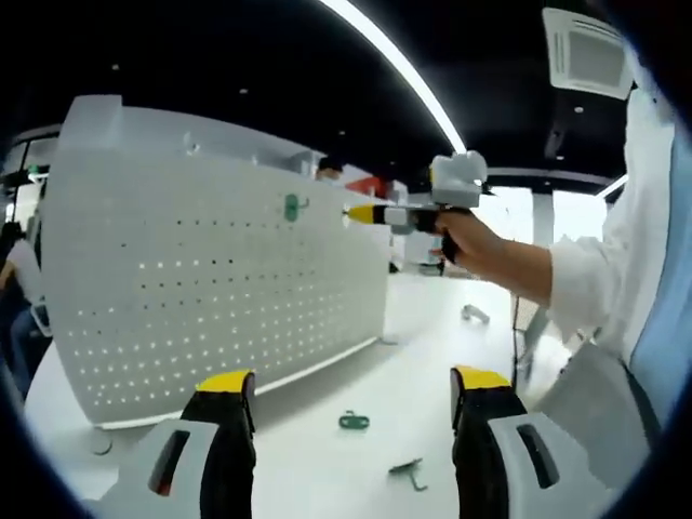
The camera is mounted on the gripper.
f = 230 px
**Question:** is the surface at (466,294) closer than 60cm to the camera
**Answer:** no

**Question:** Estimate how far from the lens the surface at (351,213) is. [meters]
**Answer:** It's roughly 0.318m from the lens.

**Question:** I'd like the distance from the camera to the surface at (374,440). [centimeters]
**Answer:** It's about 24.7cm away.

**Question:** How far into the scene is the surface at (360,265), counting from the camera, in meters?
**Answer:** Somewhere near 0.521m.

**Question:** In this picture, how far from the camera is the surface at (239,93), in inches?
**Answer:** Approximately 75.5in.

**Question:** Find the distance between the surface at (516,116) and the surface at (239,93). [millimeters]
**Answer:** My estimate is 3603mm.

